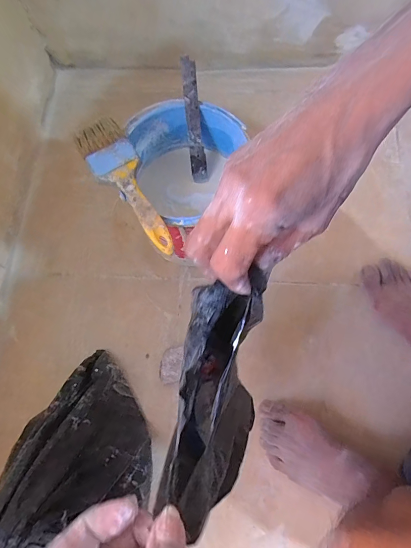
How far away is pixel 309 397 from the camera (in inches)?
21.50

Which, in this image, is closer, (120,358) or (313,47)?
(120,358)

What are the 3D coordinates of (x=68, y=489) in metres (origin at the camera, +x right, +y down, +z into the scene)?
(-0.149, 0.234, 0.371)

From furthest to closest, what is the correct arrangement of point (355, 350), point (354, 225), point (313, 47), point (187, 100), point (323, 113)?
1. point (313, 47)
2. point (354, 225)
3. point (355, 350)
4. point (187, 100)
5. point (323, 113)

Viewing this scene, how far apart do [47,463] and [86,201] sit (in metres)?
0.441

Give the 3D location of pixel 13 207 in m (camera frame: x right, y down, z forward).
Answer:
(-0.342, -0.119, 0.612)

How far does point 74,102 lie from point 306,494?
2.658 feet

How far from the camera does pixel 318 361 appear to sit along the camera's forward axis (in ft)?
1.816

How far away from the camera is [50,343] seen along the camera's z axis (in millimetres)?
567

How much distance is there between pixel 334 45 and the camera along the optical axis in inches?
26.08

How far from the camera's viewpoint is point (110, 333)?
1.843ft

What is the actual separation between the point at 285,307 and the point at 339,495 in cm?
26.7

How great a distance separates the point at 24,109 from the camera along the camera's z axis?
0.631 meters

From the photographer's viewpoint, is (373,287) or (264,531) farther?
(373,287)

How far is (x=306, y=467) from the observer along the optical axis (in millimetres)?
465

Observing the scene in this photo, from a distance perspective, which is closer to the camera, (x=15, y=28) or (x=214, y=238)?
(x=214, y=238)

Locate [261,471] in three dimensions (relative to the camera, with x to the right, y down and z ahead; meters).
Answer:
(0.084, 0.293, 0.509)

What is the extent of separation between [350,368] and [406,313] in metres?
0.120

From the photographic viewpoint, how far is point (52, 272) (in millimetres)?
597

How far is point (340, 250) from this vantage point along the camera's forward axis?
0.593 metres

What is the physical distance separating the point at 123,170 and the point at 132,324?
0.835ft

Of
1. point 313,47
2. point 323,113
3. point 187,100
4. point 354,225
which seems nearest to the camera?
point 323,113

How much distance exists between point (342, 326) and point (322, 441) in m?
0.179
